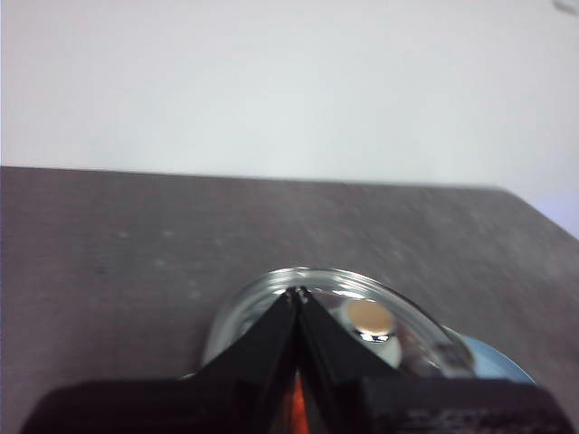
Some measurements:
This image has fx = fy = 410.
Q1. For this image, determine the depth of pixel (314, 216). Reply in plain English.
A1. From the lens, pixel (314, 216) is about 78.0 centimetres away.

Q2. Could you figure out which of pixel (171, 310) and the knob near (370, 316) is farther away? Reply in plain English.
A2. Depth comparison of pixel (171, 310) and the knob near (370, 316): the farther is pixel (171, 310).

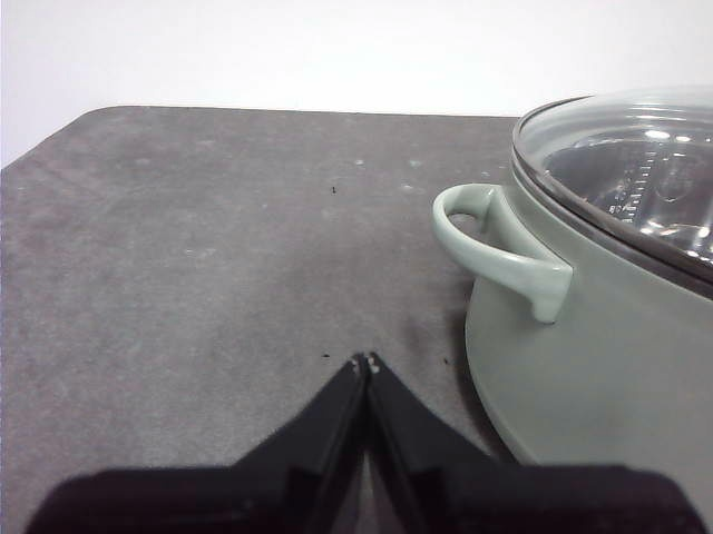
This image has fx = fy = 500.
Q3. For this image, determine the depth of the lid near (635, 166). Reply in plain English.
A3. From the lens, the lid near (635, 166) is about 30.4 centimetres away.

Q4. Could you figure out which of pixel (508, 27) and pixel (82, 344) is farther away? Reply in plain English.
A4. Depth comparison of pixel (508, 27) and pixel (82, 344): the farther is pixel (508, 27).

